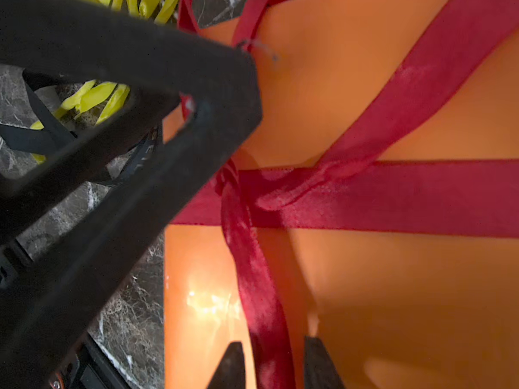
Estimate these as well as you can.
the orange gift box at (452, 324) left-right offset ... right: 50 mm
